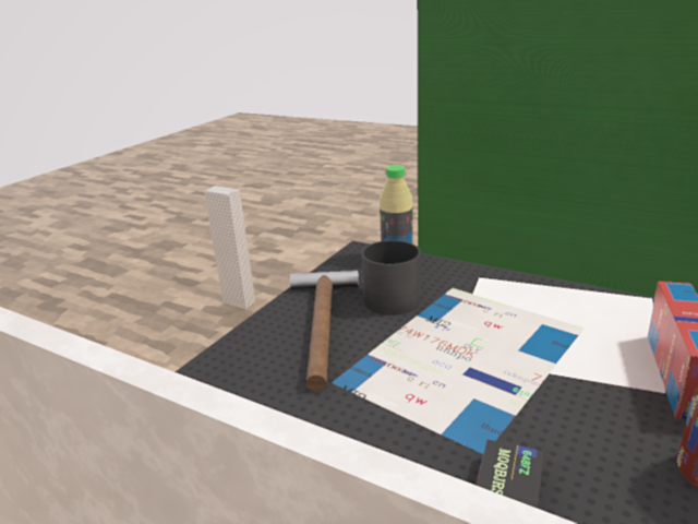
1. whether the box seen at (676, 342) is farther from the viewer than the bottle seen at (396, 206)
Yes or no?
No.
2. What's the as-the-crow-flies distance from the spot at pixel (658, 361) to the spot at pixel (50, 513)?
~684 mm.
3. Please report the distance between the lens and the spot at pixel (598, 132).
~1133 mm.
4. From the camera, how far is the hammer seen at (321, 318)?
~828 mm.
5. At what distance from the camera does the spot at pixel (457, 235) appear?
~1380 mm.
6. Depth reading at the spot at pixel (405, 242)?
~907 mm.
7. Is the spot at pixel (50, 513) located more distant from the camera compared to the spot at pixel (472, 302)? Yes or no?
No.
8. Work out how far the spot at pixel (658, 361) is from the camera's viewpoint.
~726 mm.
